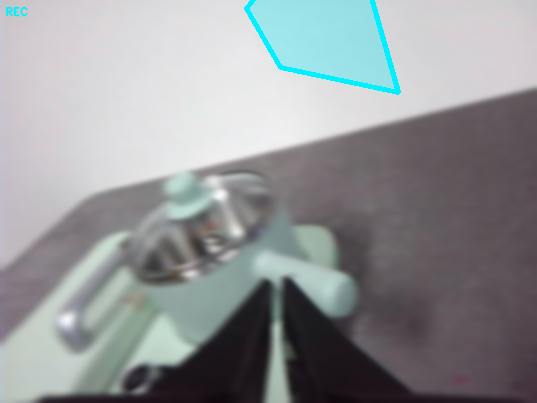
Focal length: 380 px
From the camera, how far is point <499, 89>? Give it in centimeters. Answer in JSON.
{"result_cm": 63.4}
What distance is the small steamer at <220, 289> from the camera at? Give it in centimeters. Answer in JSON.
{"result_cm": 30.3}
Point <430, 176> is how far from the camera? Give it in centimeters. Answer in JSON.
{"result_cm": 52.4}
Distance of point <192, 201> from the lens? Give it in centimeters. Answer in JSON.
{"result_cm": 34.1}
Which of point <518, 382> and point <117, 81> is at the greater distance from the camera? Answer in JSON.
{"result": "point <117, 81>"}
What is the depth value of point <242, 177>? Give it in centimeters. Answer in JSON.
{"result_cm": 39.7}
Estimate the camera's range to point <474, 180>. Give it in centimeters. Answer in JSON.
{"result_cm": 47.9}
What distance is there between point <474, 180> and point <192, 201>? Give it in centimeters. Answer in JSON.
{"result_cm": 35.3}
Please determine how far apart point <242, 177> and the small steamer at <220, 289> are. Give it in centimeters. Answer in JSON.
{"result_cm": 13.5}
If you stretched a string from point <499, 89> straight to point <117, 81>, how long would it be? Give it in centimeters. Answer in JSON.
{"result_cm": 74.8}
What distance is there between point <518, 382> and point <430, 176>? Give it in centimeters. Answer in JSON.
{"result_cm": 30.3}
